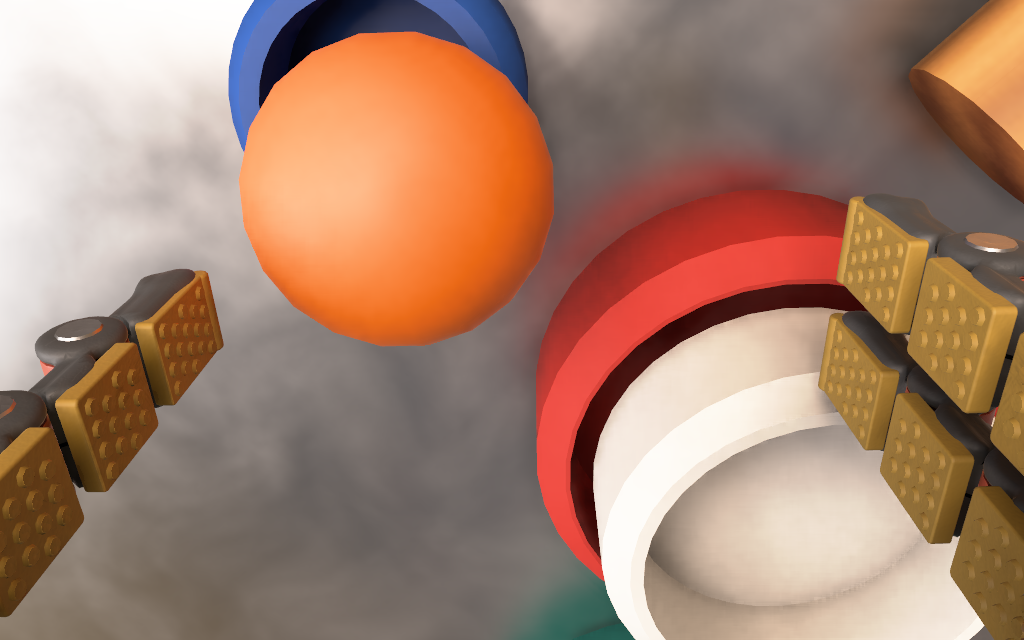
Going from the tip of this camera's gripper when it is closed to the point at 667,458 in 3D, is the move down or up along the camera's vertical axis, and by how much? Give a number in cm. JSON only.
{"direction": "down", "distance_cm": 3.8}

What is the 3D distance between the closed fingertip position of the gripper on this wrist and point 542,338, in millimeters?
102

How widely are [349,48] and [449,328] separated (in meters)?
0.060

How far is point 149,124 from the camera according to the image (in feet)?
0.787

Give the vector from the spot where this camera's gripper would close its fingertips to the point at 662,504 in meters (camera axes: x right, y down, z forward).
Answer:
(0.034, 0.049, 0.019)

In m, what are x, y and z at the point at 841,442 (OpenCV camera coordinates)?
(0.091, 0.034, 0.216)

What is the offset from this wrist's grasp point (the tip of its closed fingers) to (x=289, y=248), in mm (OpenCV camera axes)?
(-45, -10, -17)

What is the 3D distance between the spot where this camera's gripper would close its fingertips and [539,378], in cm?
9.4

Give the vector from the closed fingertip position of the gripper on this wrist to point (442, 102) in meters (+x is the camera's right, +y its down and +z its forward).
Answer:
(-0.015, -0.037, -0.022)

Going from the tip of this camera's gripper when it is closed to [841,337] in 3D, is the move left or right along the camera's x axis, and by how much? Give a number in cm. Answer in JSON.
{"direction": "right", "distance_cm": 6.7}

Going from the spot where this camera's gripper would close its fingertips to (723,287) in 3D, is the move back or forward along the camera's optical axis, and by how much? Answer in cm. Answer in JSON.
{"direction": "forward", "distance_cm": 3.8}

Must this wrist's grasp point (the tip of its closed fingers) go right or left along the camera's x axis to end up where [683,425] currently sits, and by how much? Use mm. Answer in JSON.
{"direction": "right", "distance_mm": 39}

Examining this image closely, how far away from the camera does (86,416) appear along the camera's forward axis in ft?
0.403

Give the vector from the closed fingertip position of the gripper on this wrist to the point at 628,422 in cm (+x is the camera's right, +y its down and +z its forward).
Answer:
(2.9, 3.2, 4.0)

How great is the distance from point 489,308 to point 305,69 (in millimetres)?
61

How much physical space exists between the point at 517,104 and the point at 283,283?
0.061 m

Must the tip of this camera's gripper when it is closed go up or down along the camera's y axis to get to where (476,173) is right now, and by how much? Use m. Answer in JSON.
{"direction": "up", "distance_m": 0.023}

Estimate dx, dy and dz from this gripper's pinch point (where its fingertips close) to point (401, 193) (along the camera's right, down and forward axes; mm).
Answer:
(-22, -19, -26)

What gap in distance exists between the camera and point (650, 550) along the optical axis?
23.5 centimetres

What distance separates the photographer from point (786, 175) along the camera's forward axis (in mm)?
243
